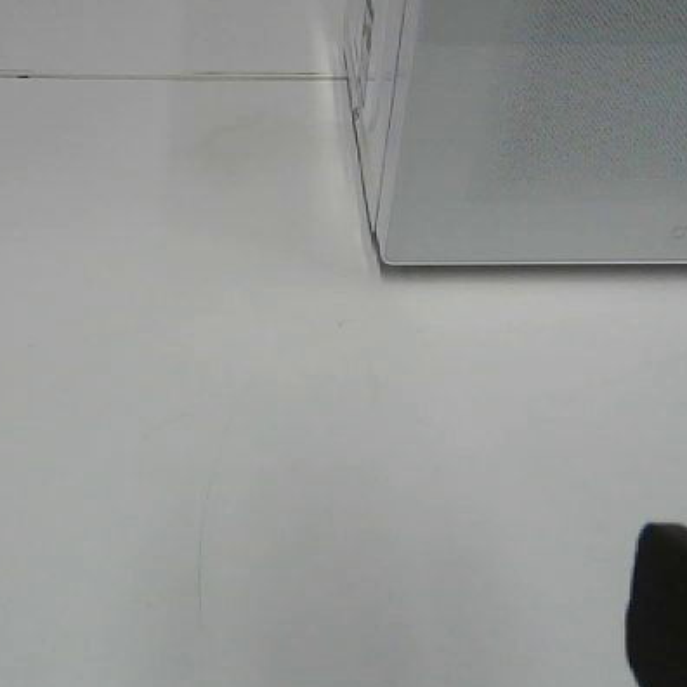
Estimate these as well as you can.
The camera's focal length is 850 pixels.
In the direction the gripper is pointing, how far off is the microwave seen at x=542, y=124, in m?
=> 0.372
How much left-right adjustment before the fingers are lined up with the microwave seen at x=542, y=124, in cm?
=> 14.8 right
